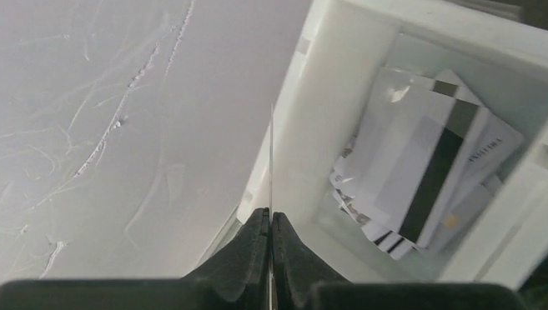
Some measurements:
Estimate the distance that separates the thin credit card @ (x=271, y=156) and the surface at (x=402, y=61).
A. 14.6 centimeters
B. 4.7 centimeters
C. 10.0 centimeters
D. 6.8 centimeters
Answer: C. 10.0 centimeters
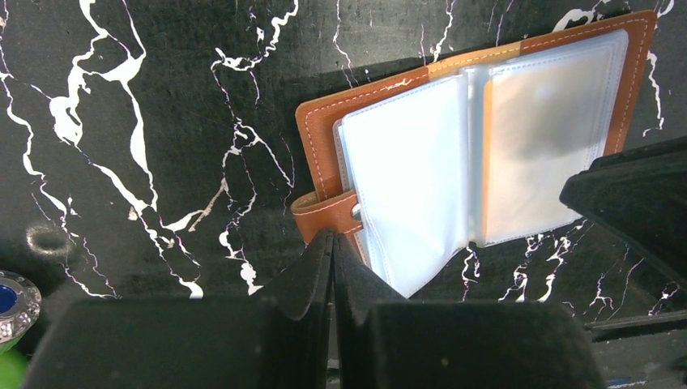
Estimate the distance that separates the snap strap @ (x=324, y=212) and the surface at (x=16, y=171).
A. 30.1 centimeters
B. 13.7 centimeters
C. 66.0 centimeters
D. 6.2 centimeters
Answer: B. 13.7 centimeters
